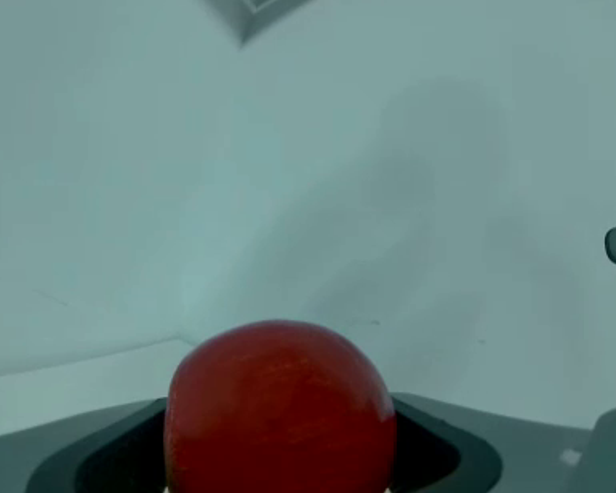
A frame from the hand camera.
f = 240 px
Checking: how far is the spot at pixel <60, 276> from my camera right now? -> 25.5 centimetres
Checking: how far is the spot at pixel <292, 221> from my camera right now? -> 46.3 centimetres
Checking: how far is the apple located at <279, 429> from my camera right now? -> 5.6 centimetres
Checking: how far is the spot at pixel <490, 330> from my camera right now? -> 33.3 centimetres
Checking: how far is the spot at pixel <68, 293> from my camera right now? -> 26.6 centimetres
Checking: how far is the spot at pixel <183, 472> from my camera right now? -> 4.9 centimetres
